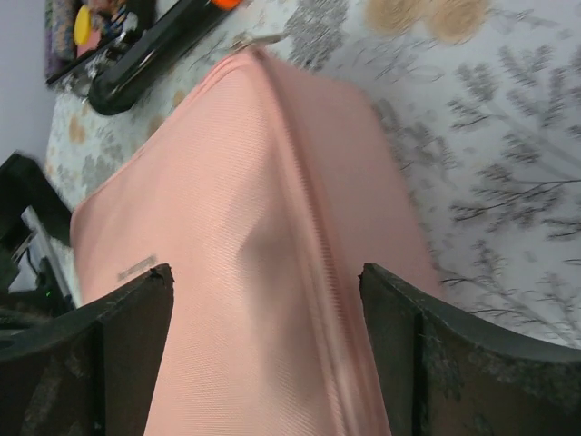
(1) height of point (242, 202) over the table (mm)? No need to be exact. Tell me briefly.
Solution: Its height is 98 mm.
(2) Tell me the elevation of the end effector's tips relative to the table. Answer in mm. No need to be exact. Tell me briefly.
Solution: The tips are 108 mm up.
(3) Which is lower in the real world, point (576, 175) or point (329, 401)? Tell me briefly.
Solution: It's point (576, 175).
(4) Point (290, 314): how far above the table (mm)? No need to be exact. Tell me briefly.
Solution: Its height is 97 mm.
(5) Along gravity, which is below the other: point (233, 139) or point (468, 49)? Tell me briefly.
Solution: Point (468, 49) is lower.
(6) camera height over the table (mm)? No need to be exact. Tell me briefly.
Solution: The camera is at 211 mm.
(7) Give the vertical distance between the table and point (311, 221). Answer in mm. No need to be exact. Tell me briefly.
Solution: Its height is 91 mm.
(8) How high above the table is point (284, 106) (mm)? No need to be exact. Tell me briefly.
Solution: It's 88 mm up.
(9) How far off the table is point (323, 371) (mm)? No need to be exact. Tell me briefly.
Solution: Its height is 97 mm.
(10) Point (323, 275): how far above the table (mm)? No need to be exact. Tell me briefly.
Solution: It's 92 mm up.
